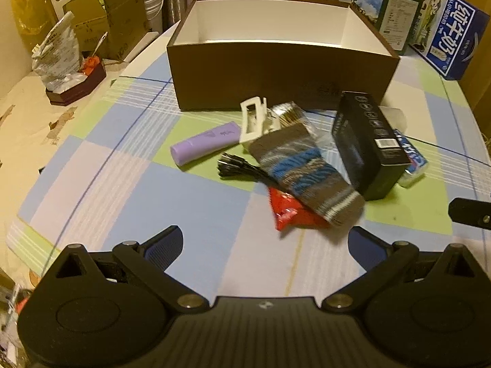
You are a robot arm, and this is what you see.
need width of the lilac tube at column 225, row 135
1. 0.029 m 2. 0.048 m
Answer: 1.
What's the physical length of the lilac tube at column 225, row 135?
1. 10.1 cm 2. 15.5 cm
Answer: 1.
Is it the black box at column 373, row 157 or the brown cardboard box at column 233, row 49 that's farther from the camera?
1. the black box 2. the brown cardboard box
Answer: 2.
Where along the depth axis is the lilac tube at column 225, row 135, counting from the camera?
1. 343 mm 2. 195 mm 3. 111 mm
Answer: 1.
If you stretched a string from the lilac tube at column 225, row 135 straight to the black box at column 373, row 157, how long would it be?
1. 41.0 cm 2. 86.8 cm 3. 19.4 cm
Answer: 3.
